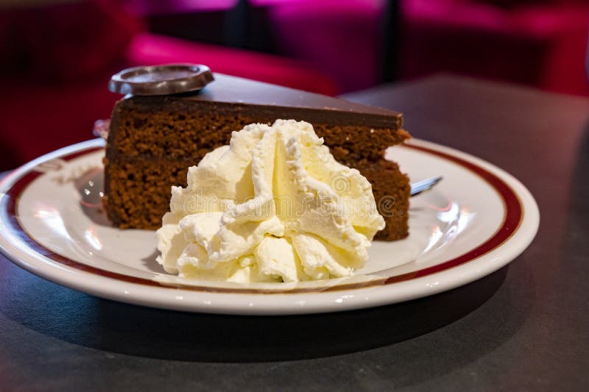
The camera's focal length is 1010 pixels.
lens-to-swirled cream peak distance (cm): 31
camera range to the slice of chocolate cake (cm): 38
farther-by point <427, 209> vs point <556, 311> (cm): 7
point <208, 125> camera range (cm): 38
